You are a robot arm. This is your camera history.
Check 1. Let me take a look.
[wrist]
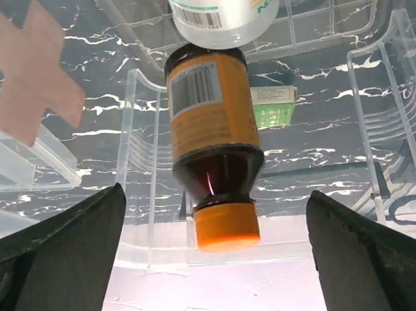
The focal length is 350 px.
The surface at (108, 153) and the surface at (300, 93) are 19.7 centimetres apart.
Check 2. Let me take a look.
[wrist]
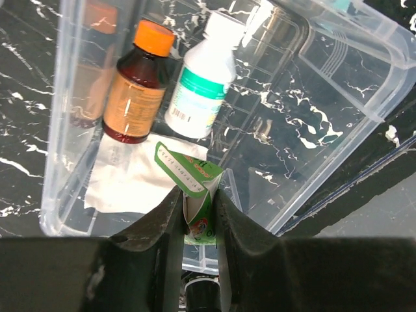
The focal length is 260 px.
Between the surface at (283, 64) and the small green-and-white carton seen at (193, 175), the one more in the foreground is the small green-and-white carton seen at (193, 175).
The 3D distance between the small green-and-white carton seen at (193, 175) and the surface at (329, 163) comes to 9.0 centimetres.
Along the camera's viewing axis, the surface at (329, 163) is 15.7 centimetres out.
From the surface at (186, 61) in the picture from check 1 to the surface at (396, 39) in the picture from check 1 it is 13.0 centimetres.
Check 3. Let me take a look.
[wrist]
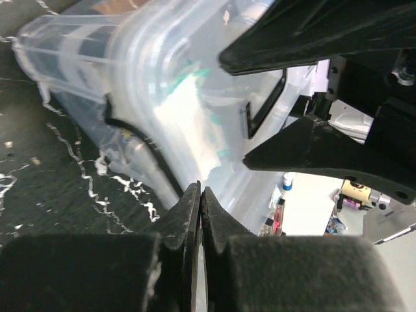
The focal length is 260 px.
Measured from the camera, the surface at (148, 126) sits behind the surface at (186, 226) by 3.1 centimetres.
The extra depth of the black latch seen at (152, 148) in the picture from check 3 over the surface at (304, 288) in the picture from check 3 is 9.5 centimetres.
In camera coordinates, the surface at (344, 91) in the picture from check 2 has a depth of 16.5 centimetres.
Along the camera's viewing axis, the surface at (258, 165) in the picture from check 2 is 31.3 centimetres out.
